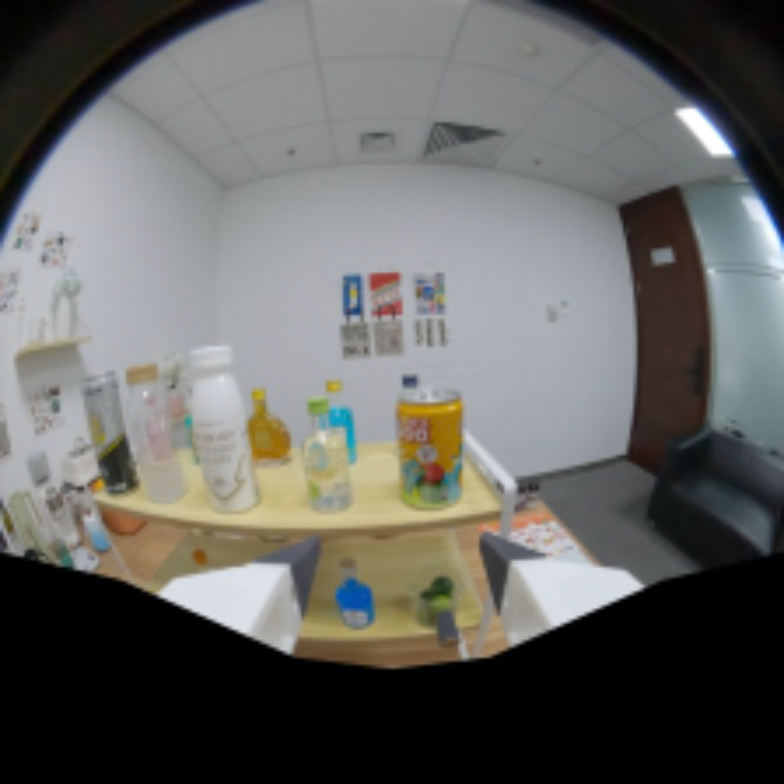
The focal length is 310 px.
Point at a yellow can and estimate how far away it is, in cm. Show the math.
Location: (428, 421)
Edge pixels: (400, 448), (460, 448)
Size in pixels = 460 - 400 = 60 px
True size: about 4.7 cm
Depth = focal length * true size / size in pixels = 310 * 4.7 / 60 = 24.3 cm
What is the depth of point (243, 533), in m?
0.223
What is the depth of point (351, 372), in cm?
203.8
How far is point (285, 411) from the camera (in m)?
2.055
